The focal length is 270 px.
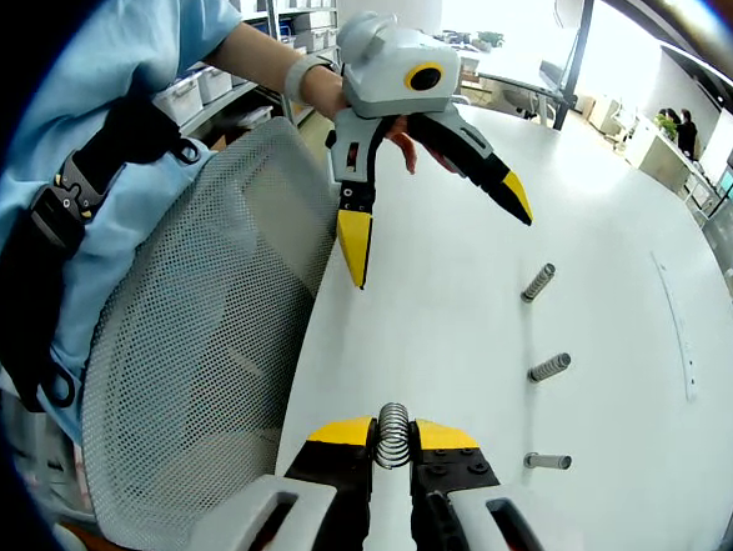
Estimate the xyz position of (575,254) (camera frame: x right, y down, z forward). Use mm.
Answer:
(291, -35, 289)

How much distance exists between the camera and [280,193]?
28.9 cm

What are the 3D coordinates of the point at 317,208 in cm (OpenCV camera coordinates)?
(-6.4, -8.8, 33.5)

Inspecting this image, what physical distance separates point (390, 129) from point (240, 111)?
2.082m

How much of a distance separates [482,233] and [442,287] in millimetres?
105

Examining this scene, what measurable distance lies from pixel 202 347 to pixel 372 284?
182 mm

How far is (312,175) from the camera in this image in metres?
0.321

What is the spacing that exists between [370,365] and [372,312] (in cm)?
5.4

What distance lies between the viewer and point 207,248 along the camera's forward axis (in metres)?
0.218

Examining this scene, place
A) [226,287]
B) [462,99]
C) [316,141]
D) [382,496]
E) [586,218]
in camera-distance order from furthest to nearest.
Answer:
[316,141]
[462,99]
[586,218]
[226,287]
[382,496]

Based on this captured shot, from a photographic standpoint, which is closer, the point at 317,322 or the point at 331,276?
the point at 317,322

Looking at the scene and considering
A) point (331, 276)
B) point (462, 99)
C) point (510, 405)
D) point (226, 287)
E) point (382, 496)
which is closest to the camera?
point (382, 496)

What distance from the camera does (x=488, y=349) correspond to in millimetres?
231

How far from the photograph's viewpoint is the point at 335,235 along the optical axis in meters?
0.356

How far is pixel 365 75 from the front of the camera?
0.136 m

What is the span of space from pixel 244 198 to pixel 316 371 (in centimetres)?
19.1

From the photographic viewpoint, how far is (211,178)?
8.56 inches

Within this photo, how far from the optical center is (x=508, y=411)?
194mm

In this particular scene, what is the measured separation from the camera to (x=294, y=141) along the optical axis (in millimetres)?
285

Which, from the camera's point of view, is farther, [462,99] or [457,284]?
[462,99]

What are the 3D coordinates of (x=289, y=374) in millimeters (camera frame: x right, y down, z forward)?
(-86, 106, 268)

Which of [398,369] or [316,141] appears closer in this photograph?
[398,369]

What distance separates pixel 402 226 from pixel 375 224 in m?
0.035
